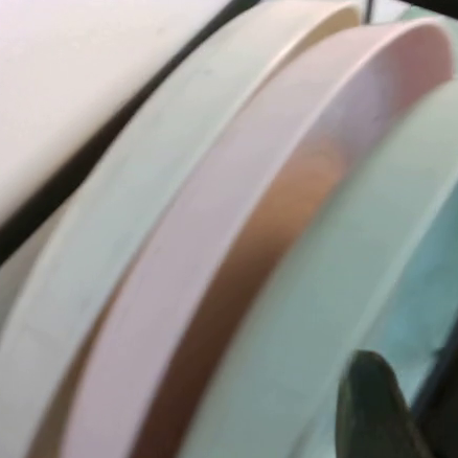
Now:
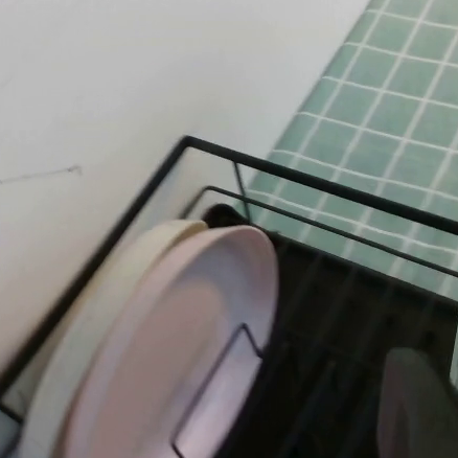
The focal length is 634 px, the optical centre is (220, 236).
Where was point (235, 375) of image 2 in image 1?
hidden
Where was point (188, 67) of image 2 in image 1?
out of view
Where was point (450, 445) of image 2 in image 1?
on the gripper
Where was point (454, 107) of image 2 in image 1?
out of view
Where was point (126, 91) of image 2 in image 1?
out of view
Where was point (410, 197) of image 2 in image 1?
out of view
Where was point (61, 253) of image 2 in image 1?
[88, 55]
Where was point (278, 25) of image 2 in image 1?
out of view
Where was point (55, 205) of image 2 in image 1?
out of view
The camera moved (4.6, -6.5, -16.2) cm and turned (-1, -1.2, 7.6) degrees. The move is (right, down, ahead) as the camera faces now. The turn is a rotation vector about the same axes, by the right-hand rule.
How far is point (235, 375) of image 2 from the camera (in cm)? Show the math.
Same point in image 1: hidden, so can't triangulate
Depth ~ 43.6 cm
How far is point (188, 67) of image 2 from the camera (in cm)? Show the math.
Same point in image 1: out of view, so can't triangulate
Depth ~ 41.2 cm
